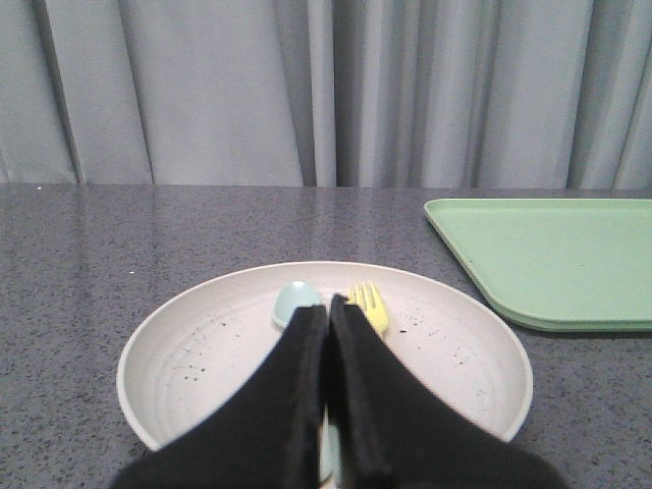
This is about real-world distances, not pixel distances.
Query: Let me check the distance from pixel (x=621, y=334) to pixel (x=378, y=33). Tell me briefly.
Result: They're about 16.1in apart.
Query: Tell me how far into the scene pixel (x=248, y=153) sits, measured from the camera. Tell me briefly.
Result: Its depth is about 25.2in.
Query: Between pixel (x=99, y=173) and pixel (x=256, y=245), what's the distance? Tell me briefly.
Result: Close to 11.9in.
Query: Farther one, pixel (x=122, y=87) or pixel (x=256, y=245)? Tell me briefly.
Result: It's pixel (x=122, y=87).
